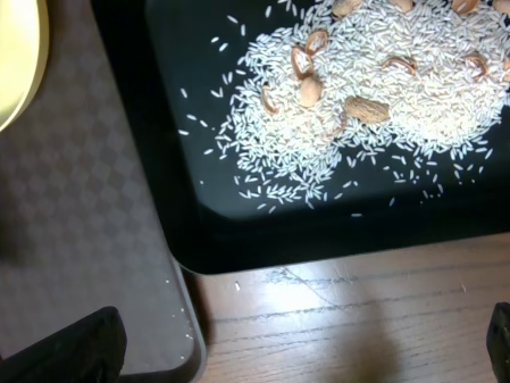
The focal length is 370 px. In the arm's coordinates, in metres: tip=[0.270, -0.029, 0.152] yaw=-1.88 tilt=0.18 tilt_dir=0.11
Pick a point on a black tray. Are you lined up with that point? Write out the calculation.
Black tray: pixel (227, 238)
Going straight down, the gripper lands at: (317, 192)
Error right in the picture: about -0.064 m
Error up in the picture: about -0.036 m
Picture right, in the arm's axes = (cos(yaw), sin(yaw)) = (cos(-1.88), sin(-1.88)) = (-0.304, -0.953)
Picture up, in the arm's axes = (-sin(yaw), cos(yaw)) = (0.953, -0.304)
Move = error right * picture right + error up * picture up = -0.064 * (-0.304, -0.953) + (-0.036) * (0.953, -0.304) = (-0.015, 0.072) m
New position = tip + move = (0.270, -0.029) + (-0.015, 0.072) = (0.255, 0.043) m
Distance to move = sqrt((-0.015)^2 + 0.072^2) = 0.074 m
Lined up (within 0.02 m)? 0.074 >= 0.02, so no
